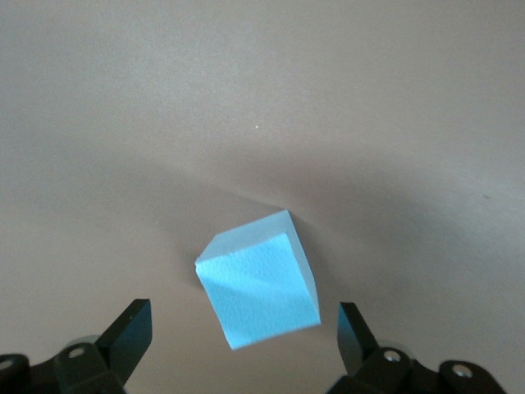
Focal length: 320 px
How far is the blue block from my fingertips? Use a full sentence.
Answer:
The Euclidean distance from the gripper fingertips to the blue block is 25 millimeters.
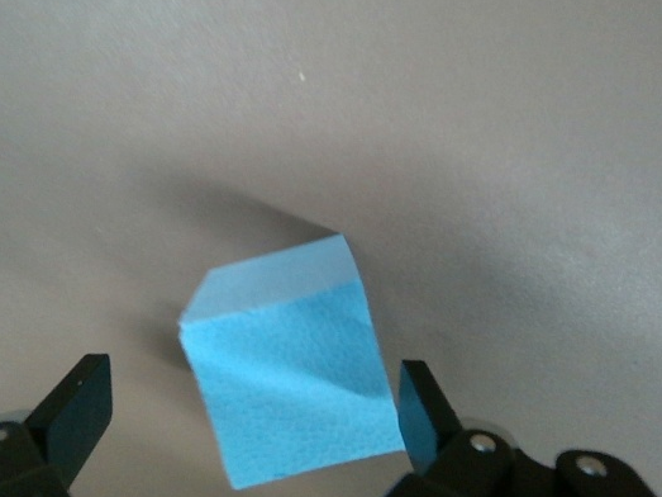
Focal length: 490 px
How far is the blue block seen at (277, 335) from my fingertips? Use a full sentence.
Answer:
The Euclidean distance from the gripper fingertips to the blue block seen at (277, 335) is 32 millimeters.
